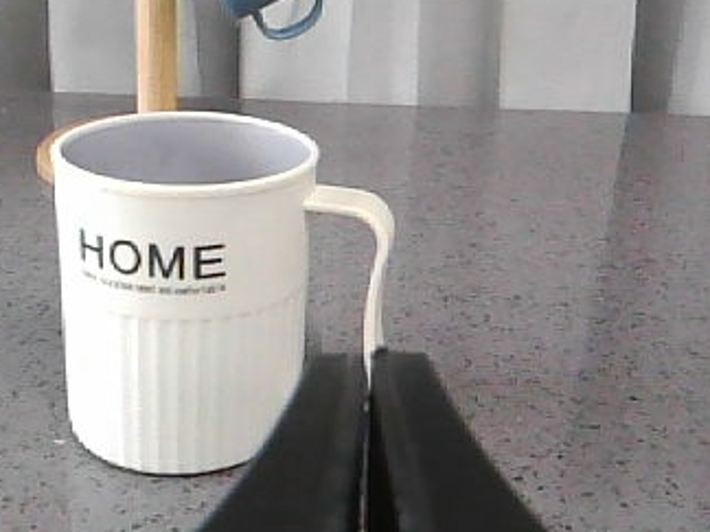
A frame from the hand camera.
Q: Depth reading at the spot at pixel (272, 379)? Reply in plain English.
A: It's about 34.5 cm away.
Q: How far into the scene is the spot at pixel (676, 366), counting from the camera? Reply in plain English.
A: That's 42.7 cm.
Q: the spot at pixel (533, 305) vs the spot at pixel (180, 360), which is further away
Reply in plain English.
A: The more distant is the spot at pixel (533, 305).
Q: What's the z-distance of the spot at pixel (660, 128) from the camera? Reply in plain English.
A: About 73.4 cm.
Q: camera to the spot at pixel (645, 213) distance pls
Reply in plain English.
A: I'd estimate 58.3 cm.
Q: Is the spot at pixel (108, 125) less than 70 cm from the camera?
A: yes
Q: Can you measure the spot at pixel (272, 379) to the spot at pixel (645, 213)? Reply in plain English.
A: The distance is about 30.7 cm.
